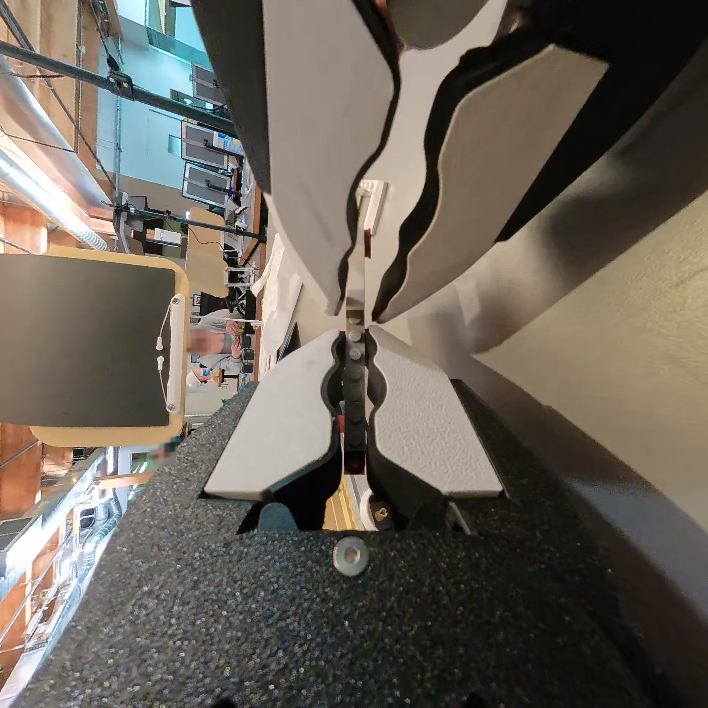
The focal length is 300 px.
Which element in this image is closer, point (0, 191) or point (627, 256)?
point (627, 256)

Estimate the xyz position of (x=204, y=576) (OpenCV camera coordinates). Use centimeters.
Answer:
(-2.4, 3.5, 4.7)

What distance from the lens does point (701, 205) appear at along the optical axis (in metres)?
0.078

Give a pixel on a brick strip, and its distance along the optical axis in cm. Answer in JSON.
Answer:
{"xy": [354, 367], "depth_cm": 11.7}

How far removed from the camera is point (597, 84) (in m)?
0.061

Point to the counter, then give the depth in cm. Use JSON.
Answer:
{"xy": [613, 402], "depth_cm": 9.3}

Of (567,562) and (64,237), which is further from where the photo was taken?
(64,237)

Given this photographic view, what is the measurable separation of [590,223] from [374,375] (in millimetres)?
89

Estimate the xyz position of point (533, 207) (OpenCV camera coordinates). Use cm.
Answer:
(4.9, -4.0, 8.1)

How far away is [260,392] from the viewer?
0.090 metres

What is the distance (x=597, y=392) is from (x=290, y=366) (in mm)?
101

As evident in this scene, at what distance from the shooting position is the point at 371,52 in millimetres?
58

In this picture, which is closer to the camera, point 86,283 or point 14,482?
point 86,283

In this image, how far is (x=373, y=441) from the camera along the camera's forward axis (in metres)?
0.075

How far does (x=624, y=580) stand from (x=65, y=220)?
5.837 metres

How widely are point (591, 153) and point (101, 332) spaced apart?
0.665 m

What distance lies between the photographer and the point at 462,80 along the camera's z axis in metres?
0.063

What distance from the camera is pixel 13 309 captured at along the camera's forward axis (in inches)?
19.99

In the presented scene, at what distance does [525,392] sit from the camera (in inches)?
4.65
